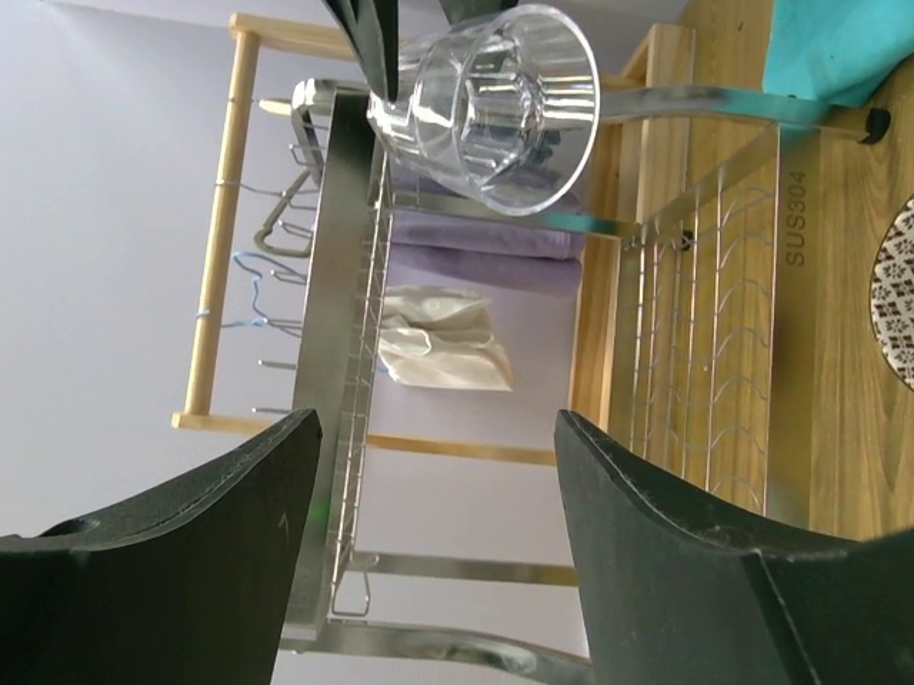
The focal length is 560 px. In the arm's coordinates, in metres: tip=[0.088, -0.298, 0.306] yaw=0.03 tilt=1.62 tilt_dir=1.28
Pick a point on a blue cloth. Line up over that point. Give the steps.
Blue cloth: at (833, 49)
Where the gripper would land: right of the picture
Gap right in the picture ~ 0.111 m (as if seen from straight overhead; perspective puts the point's pixel left of the landing spot)
Gap up in the picture ~ 0.305 m
Picture right, in the arm's axes = (cos(yaw), sin(yaw)) = (cos(0.03), sin(0.03)) = (1.000, 0.030)
Picture up, in the arm's axes = (-sin(yaw), cos(yaw)) = (-0.030, 1.000)
Move = gap right * picture right + gap up * picture up = 0.111 * (1.000, 0.030) + 0.305 * (-0.030, 1.000) = (0.102, 0.308) m
New position = tip + move = (0.088, -0.298) + (0.102, 0.308) = (0.190, 0.010) m
Length of the move = sqrt(0.102**2 + 0.308**2) = 0.324 m
Lined up before moving (within 0.02 m)? 0.324 >= 0.02, so no
